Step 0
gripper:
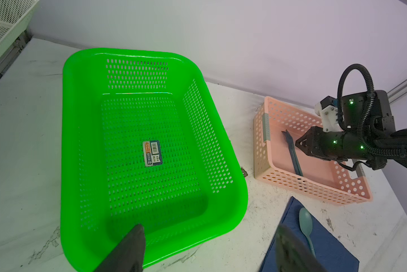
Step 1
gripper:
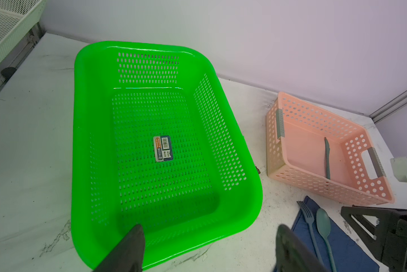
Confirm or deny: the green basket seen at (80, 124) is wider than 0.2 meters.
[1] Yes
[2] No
1
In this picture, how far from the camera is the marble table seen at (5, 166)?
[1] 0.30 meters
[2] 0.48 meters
1
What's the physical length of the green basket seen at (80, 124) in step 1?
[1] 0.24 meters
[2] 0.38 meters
2
